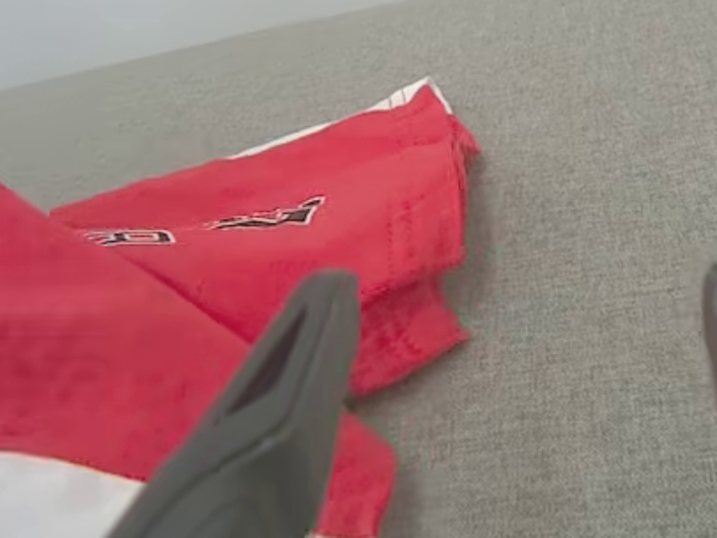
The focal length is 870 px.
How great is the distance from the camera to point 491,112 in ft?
1.006

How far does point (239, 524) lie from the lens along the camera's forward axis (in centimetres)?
8.2

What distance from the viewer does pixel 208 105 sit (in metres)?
0.395

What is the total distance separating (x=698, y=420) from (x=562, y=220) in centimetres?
8.2

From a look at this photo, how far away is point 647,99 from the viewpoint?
27.8 cm

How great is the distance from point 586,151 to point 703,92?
4.6 centimetres

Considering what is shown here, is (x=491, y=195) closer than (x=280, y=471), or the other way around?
(x=280, y=471)

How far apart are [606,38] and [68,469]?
24.2 cm

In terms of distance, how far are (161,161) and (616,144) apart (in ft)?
0.594

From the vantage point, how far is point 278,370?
98 millimetres

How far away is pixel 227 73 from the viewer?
1.368 feet

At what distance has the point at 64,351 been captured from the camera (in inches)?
7.66

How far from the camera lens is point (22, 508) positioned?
18.2 centimetres

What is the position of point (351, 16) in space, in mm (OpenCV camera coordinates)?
(-2, -123, 432)

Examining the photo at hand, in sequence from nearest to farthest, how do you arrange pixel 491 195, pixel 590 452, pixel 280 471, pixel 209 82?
pixel 280 471 < pixel 590 452 < pixel 491 195 < pixel 209 82

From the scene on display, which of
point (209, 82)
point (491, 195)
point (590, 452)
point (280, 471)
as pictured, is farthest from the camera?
point (209, 82)

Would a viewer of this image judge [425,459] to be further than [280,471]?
Yes

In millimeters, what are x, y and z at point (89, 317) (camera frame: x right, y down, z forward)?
(-54, 10, 197)

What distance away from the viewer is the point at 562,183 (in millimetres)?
260

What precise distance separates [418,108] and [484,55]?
0.182ft

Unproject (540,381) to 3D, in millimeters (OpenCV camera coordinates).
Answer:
(45, 28, 208)
